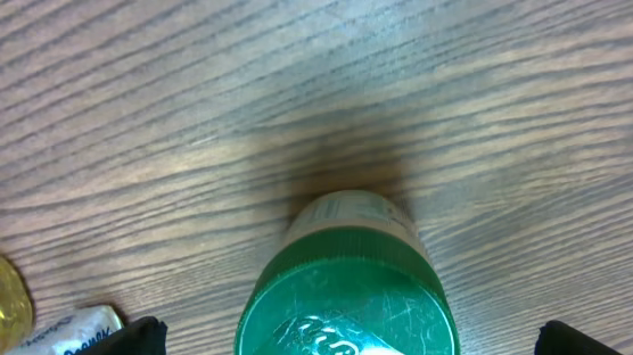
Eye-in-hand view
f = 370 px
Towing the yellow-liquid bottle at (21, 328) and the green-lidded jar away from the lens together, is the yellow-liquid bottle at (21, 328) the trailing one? no
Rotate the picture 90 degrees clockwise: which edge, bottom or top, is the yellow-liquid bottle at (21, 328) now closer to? top
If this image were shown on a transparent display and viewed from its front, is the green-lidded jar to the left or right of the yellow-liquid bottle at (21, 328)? right
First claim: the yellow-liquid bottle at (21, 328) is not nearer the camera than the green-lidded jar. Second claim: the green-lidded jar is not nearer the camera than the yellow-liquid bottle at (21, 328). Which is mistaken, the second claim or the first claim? the second claim
